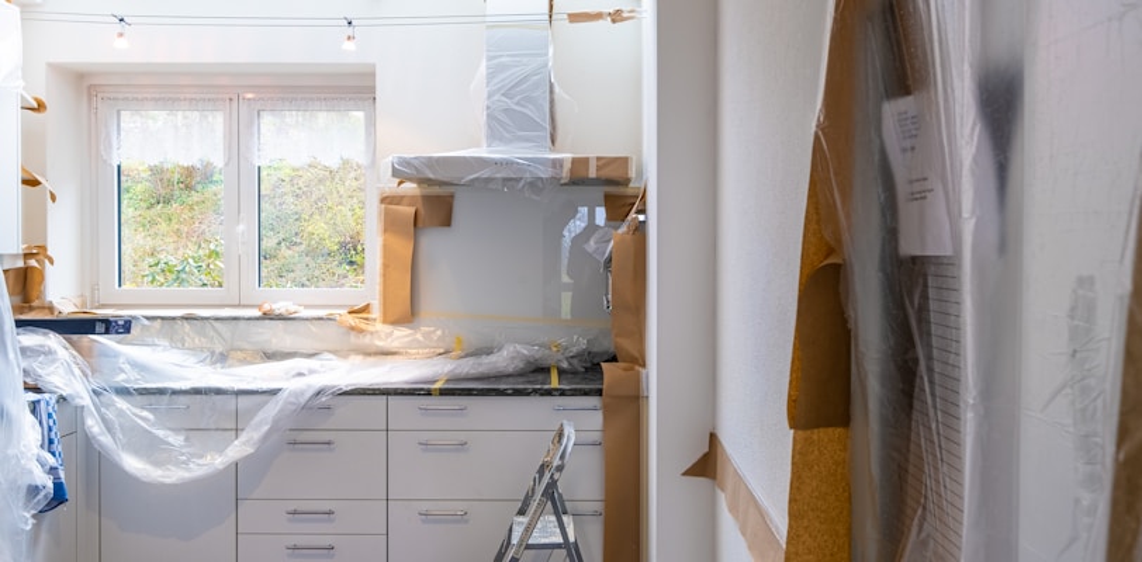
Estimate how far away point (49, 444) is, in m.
2.084
